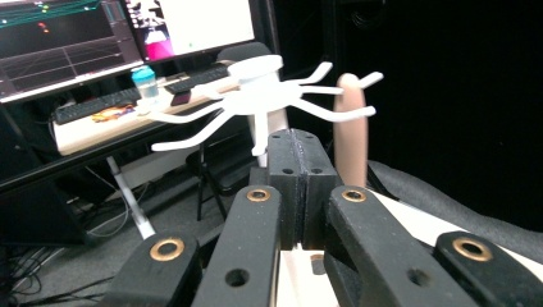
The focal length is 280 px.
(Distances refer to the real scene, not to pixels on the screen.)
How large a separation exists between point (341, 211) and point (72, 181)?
81.10 inches

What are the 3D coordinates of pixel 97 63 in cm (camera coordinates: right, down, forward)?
(-82.0, -42.9, 131.3)

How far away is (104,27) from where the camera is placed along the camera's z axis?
4.192 ft

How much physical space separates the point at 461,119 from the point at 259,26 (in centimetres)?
122.0

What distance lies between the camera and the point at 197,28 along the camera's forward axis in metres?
1.49

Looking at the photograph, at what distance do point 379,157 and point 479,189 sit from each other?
0.50 m

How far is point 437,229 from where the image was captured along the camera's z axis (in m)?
0.56

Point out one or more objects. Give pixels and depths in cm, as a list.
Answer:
- keyboard [95, 104]: 127.9 cm

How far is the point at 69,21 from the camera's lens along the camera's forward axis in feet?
3.92

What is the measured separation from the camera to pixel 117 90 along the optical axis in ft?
4.82

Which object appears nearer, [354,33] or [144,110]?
[144,110]

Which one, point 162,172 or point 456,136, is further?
point 162,172

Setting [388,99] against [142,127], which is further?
[388,99]

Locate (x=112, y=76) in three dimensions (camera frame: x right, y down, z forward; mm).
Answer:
(-779, -381, 1361)

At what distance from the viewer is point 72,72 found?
1266 mm

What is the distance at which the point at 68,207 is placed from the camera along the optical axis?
1310mm

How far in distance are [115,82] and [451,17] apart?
1.55 meters

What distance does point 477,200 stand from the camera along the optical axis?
4.096ft
